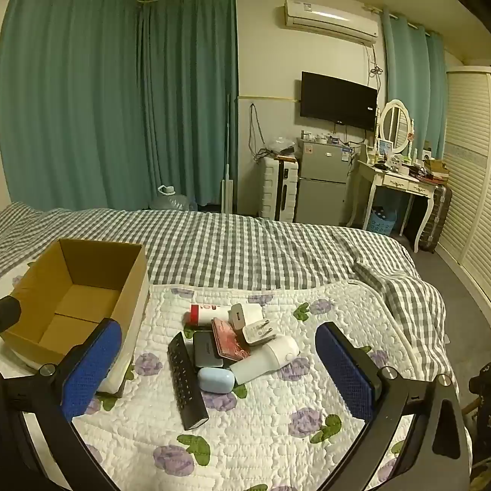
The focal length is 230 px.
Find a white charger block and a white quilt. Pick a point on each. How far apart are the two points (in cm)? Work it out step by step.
White charger block: at (241, 316), depth: about 34.8 cm
White quilt: at (279, 433), depth: about 21.6 cm
Difference across the image: about 13.1 cm
Depth difference = 34.8 - 21.6 = 13.2 cm
Total distance = sqrt(difference across the image^2 + depth difference^2) = sqrt(13.1^2 + 13.2^2) = 18.6 cm
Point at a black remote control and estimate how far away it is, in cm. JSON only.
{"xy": [193, 413], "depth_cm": 23.3}
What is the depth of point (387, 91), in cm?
133.3
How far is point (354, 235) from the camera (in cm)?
55.6
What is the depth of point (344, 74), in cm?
139.2
